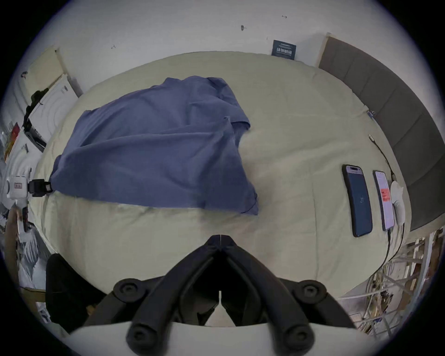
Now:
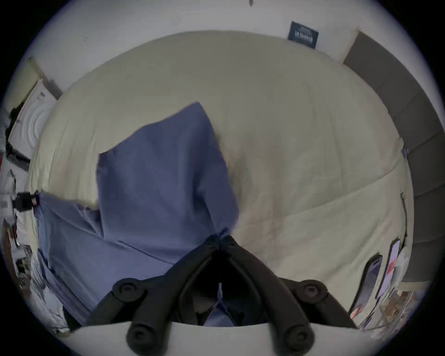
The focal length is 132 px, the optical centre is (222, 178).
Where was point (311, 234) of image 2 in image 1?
[268, 123]
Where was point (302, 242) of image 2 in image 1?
[263, 125]
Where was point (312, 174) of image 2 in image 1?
[265, 102]
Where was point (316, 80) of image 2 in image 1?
[279, 72]
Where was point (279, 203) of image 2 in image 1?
[245, 110]
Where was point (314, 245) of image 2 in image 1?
[273, 128]
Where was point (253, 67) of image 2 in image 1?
[235, 68]
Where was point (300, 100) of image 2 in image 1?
[261, 79]
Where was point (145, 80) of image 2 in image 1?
[171, 76]
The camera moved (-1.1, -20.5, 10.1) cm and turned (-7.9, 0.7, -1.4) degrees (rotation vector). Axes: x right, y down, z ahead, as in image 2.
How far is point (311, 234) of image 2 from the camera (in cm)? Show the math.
In image 1: (268, 123)
Lens distortion: too large to triangulate
Depth by eye ≈ 12.2 cm
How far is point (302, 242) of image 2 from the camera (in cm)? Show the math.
In image 1: (263, 125)
Lens distortion: too large to triangulate
Depth by eye ≈ 12.0 cm
